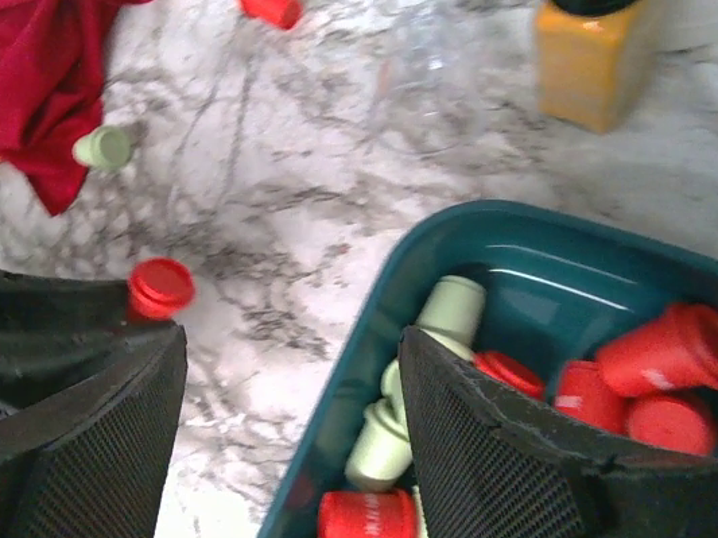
Which way the teal basket @ 571,283 moves to reach the red cloth @ 8,89, left or right in the image: left.
The answer for where the red cloth @ 8,89 is vertically in the image relative to the teal basket @ 571,283 is up.
the depth move for the teal basket @ 571,283 to reach the red cloth @ 8,89, relative to the camera, is farther
